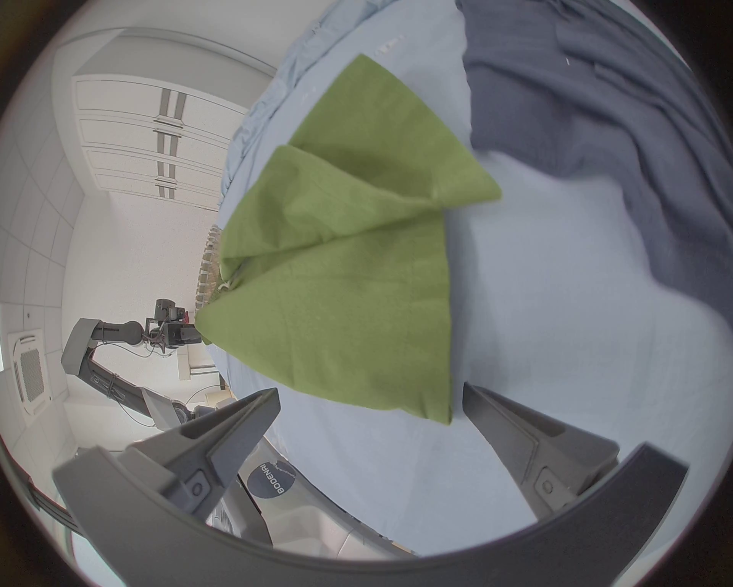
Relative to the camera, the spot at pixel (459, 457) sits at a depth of 9 cm.
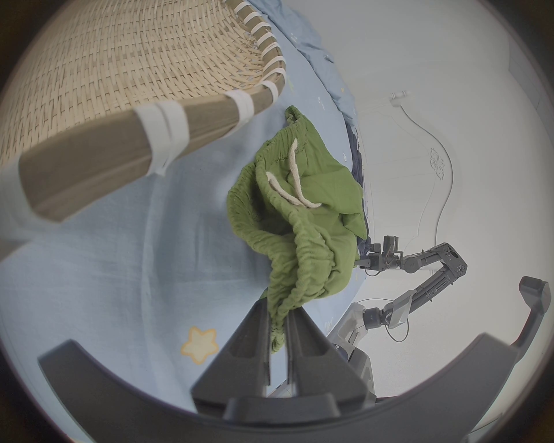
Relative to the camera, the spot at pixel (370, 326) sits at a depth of 45 cm.
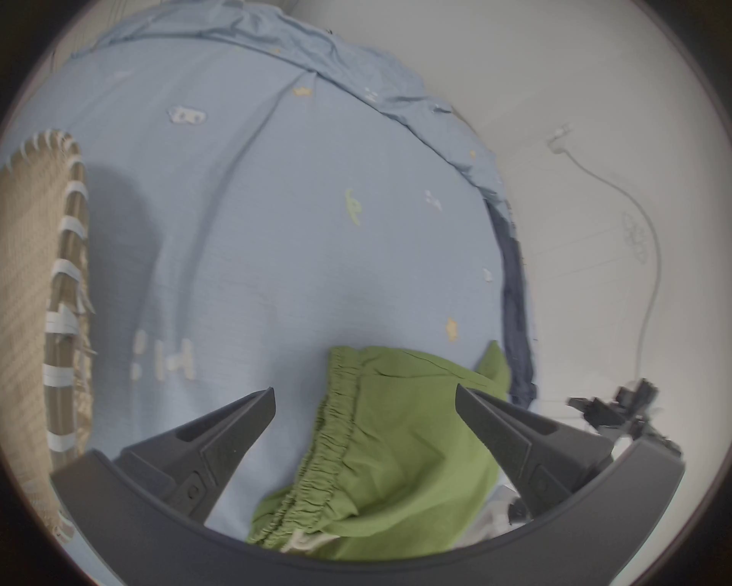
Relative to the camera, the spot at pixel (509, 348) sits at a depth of 41 cm.
